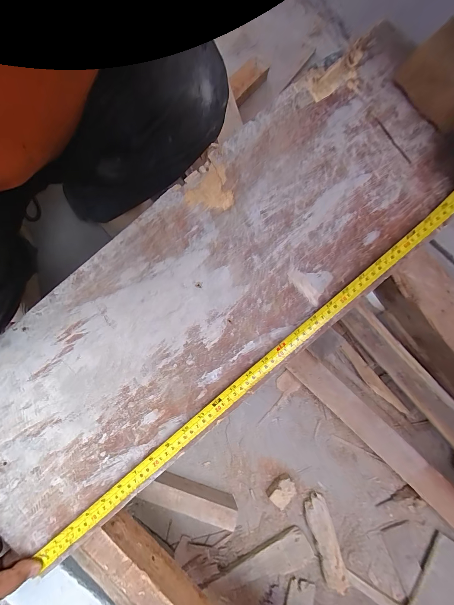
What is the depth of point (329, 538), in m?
0.53
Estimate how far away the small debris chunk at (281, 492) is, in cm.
56.3
